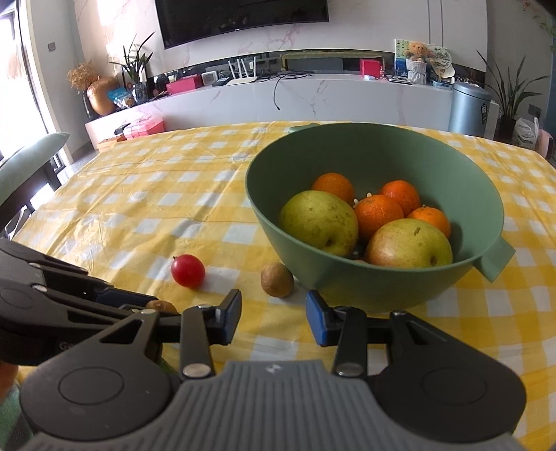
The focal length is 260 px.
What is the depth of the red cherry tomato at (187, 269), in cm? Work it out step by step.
Physical size ~ 2.8 cm
Edges: (182, 286), (193, 255)
Size in pixels = sqrt((193 - 182)**2 + (286 - 255)**2) = 33 px
Depth = focal length * physical size / size in pixels = 260 * 2.8 / 33 = 22.1 cm
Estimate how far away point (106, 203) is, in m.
0.352
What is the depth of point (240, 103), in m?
1.574
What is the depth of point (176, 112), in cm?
169.9
